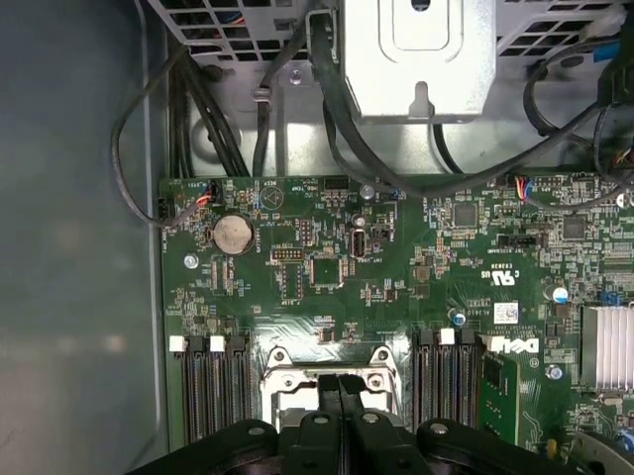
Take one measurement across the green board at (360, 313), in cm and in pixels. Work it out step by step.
Physical span ~ 22.5 cm
Edges: (165, 312), (581, 315)
Apparent span = sqrt((581 - 165)**2 + (315 - 312)**2) = 416 px
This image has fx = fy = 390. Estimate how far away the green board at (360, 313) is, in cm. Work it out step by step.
Depth = focal length * physical span / apparent span = 390 * 22.5 / 416 = 21.1 cm
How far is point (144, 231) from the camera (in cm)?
19.8
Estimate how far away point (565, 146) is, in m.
0.216
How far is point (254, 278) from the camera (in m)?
0.211
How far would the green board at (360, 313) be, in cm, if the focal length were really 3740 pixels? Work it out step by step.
Depth = focal length * physical span / apparent span = 3740 * 22.5 / 416 = 202.3 cm
